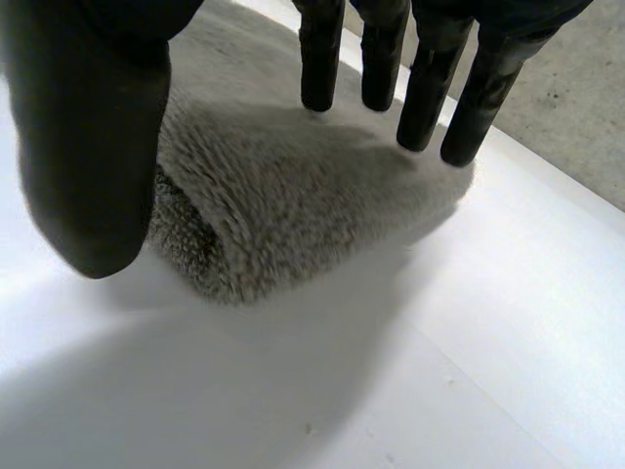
The camera sees point (604, 123) at a depth of 0.52m.
Along the camera's viewing axis, point (465, 62) is 0.61m out.
Point (354, 29) lies at roughly 0.69m from the camera.
Straight-line distance, point (546, 154) to point (465, 62): 0.19m.
Along the camera's viewing axis, point (502, 149) is 0.50m out.
